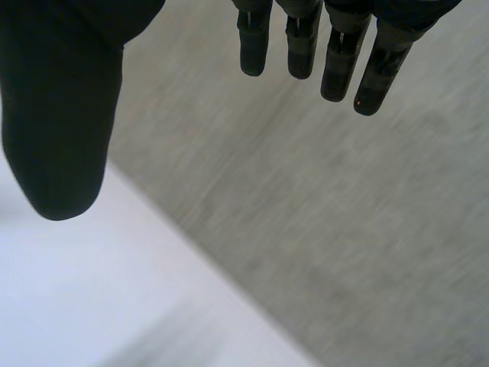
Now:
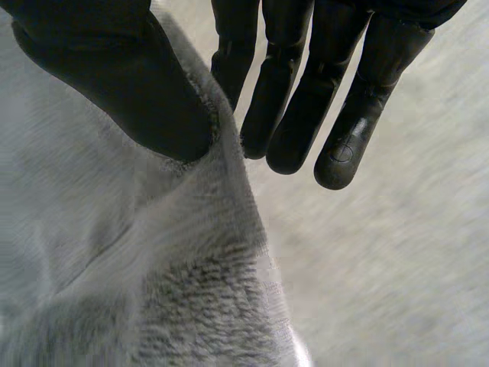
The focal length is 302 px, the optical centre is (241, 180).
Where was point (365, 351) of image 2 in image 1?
out of view
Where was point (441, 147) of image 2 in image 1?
out of view
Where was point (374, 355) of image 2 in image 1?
out of view
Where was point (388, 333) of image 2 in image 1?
out of view
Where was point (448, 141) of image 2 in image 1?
out of view
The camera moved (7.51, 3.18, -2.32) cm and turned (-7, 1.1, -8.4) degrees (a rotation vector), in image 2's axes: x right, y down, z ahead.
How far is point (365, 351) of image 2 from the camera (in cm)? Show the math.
Same point in image 1: out of view, so can't triangulate
Depth ≈ 68.5 cm
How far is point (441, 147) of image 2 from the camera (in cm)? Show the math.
Same point in image 1: out of view, so can't triangulate
Depth ≈ 56.5 cm
